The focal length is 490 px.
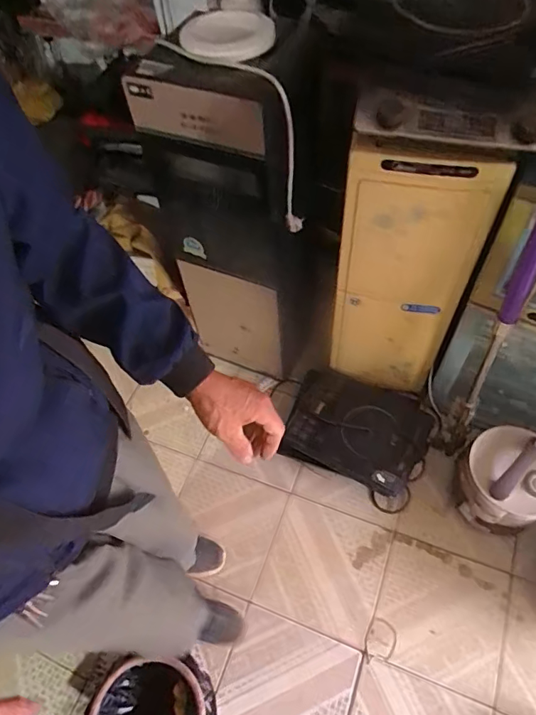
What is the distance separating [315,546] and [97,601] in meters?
0.829

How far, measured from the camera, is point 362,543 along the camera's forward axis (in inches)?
51.50

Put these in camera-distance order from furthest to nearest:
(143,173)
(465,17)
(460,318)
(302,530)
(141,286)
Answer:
1. (143,173)
2. (302,530)
3. (460,318)
4. (465,17)
5. (141,286)

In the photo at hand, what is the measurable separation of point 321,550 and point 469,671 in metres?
0.431

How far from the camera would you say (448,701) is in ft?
3.702

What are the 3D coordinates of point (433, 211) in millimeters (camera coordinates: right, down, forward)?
(319, -280, 932)

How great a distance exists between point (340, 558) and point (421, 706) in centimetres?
36.0

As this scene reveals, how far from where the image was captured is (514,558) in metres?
1.252

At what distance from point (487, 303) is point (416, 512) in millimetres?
609

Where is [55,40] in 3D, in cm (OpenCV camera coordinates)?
(-59.1, -88.2, 135.3)

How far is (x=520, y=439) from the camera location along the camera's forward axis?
3.948 feet

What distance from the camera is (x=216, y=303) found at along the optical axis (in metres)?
1.445

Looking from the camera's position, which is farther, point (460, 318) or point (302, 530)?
point (302, 530)

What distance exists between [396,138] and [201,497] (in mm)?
1040

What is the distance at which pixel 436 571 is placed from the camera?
1.256m

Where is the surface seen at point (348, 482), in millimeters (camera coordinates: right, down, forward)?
(230, 355, 1382)

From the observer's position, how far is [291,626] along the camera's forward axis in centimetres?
121.7

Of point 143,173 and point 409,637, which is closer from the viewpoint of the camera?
point 409,637

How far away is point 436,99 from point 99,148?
43.57 inches

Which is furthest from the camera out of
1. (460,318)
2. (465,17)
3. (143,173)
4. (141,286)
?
(143,173)

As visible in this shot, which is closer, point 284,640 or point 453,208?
point 453,208

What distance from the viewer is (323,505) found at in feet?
4.466

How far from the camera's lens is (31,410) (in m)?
0.337
